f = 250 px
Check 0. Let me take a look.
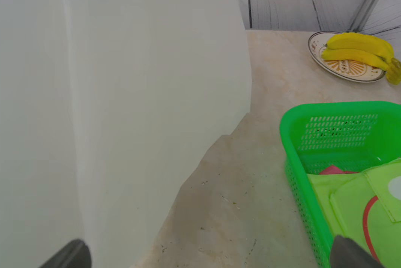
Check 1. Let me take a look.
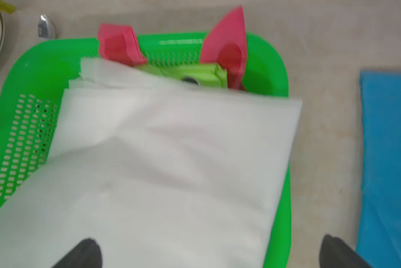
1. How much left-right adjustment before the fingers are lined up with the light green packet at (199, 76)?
left 1.8 cm
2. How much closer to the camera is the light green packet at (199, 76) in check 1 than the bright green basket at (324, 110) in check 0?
8.9 cm
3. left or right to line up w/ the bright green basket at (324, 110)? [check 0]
right
